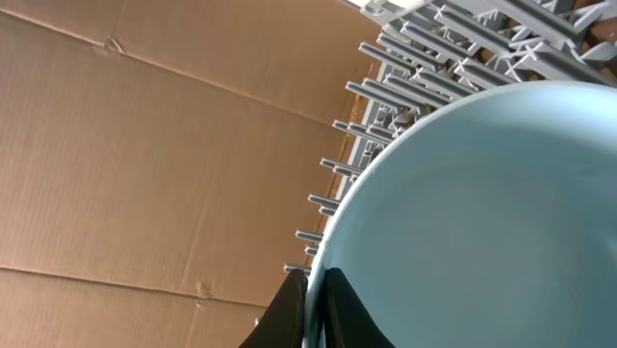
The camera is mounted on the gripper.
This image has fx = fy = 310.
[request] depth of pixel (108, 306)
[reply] 540 millimeters.
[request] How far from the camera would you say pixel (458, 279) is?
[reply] 126 millimeters.
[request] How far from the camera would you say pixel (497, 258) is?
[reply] 125 millimeters.
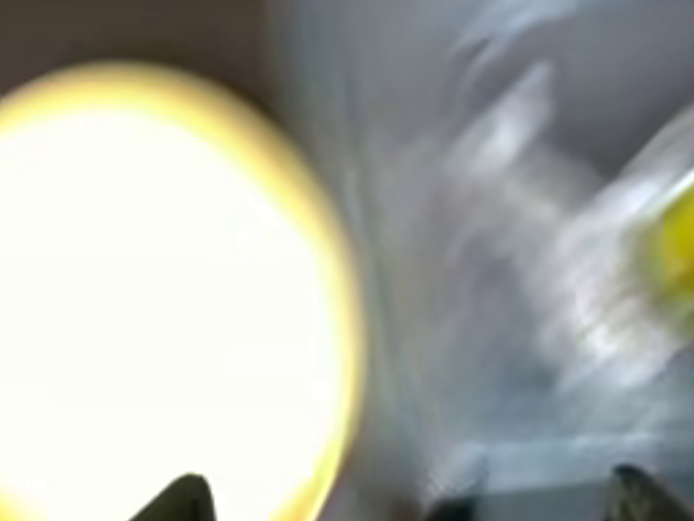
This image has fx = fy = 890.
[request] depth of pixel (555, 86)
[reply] 268 millimeters.
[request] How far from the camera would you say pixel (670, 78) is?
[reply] 256 millimeters.
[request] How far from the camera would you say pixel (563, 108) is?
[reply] 268 millimeters.
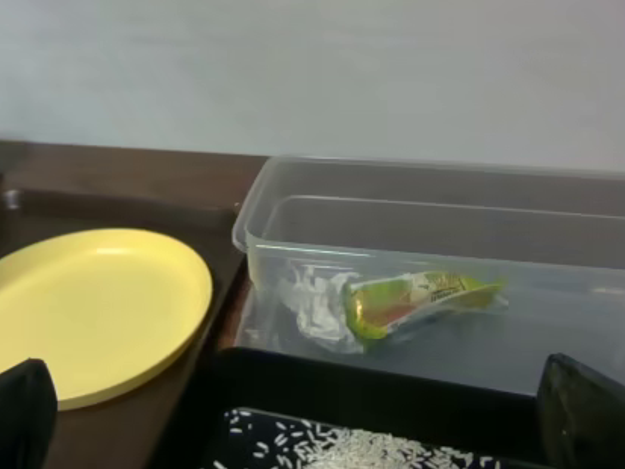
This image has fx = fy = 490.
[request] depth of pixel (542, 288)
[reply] 350 millimeters.
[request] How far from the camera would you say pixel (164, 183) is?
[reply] 548 millimeters.
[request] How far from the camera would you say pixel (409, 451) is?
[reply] 267 millimeters.
